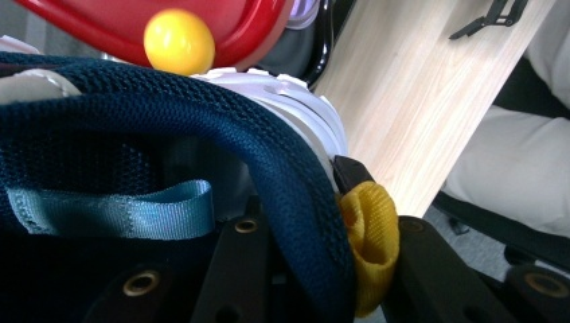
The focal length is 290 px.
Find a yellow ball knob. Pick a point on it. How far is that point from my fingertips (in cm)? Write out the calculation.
Where the fingertips would meet: pixel (310, 181), depth: about 11.4 cm
Yellow ball knob: pixel (179, 38), depth: about 12.9 cm
Forward = object depth - fingertip depth = 12.9 - 11.4 = 1.5 cm
Right of the fingertips: about -5.6 cm
Down from the fingertips: about -6.2 cm
Distance = sqrt(forward^2 + right^2 + down^2) = sqrt(1.5^2 + (-5.6)^2 + (-6.2)^2) = 8.5 cm
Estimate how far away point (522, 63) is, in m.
0.555
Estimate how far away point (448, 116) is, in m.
0.425
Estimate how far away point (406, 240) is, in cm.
7.0
